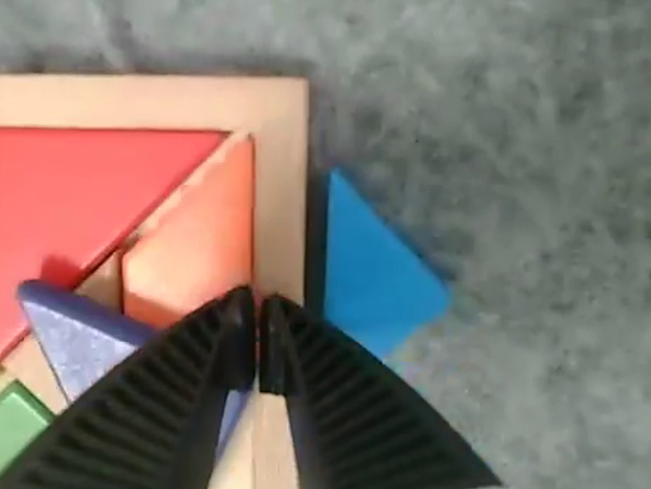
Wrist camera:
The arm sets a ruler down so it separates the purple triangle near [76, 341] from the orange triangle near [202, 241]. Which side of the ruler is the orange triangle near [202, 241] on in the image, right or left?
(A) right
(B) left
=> A
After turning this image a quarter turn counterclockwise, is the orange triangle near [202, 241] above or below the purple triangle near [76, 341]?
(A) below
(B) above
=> B
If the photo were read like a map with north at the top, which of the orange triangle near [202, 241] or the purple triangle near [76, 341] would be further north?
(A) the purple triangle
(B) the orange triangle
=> B
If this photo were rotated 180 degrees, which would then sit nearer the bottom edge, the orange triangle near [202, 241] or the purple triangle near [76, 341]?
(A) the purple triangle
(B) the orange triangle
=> B
